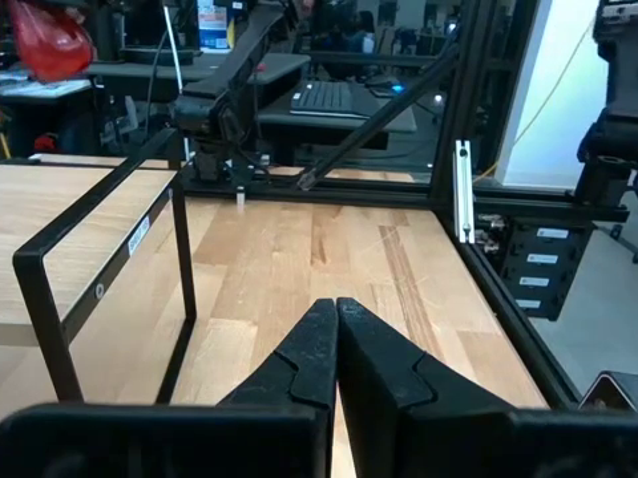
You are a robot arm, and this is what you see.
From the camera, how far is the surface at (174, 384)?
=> Close to 32.9cm.
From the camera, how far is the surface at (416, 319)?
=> Close to 43.5cm.
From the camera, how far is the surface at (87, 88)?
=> Close to 194.4cm.
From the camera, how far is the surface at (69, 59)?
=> Close to 39.7cm.
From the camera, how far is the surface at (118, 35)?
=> Close to 101.4cm.
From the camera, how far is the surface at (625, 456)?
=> Close to 3.7cm.
